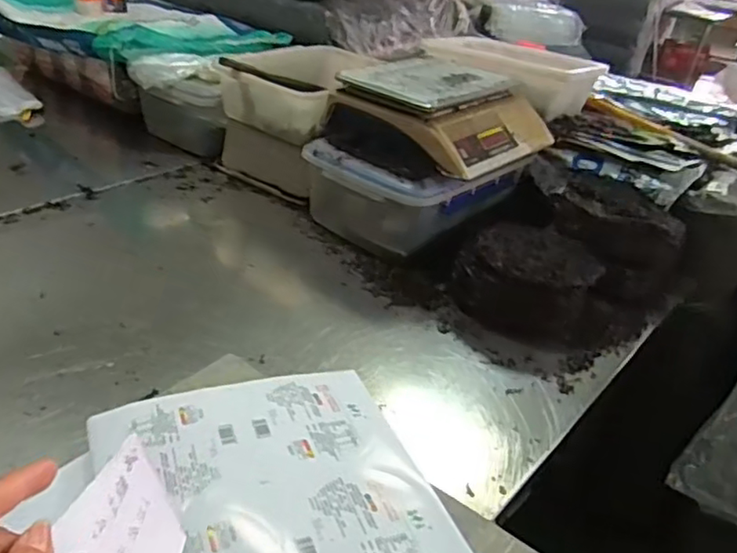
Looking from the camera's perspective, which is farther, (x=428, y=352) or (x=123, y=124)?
(x=123, y=124)

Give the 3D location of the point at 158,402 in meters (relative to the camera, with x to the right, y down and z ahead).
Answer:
(-0.247, 0.149, 0.718)

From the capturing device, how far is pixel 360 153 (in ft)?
3.833

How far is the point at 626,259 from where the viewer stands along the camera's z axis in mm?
1153

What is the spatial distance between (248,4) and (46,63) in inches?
25.76

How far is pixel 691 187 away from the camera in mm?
1267

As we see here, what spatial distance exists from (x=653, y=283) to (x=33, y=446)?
105.2 cm

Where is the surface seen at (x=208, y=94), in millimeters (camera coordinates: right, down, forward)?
(-383, -437, 1467)

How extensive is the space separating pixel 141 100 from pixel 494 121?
3.125 ft

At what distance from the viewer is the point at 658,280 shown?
1176 mm

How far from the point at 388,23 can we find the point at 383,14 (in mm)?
35

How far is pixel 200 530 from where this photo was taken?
59.2 cm

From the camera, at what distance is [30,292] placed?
940mm

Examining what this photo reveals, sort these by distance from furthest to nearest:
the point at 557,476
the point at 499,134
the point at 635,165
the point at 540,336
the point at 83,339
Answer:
the point at 557,476 > the point at 635,165 > the point at 499,134 > the point at 540,336 > the point at 83,339

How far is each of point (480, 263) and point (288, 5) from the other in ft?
4.207

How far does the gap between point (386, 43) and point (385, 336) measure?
133.7 centimetres

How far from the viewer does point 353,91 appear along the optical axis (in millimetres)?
1189

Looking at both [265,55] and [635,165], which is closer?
[635,165]

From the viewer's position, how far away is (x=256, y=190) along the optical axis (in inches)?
56.24

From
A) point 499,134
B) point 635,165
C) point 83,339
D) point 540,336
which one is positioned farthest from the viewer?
point 635,165

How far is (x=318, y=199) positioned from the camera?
4.156 ft

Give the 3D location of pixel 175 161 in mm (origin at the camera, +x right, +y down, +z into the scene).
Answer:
(-489, -292, 1543)

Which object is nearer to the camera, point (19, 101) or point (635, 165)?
point (635, 165)
